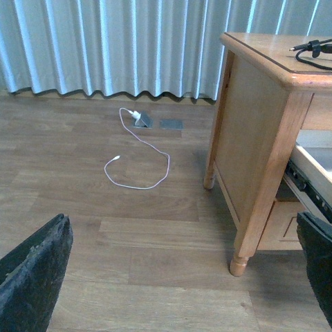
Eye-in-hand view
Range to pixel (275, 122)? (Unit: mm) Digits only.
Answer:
471
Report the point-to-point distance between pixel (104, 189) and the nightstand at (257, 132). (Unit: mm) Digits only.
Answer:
622
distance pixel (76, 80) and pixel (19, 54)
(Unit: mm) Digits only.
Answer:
355
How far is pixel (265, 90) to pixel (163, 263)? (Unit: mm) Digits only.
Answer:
493
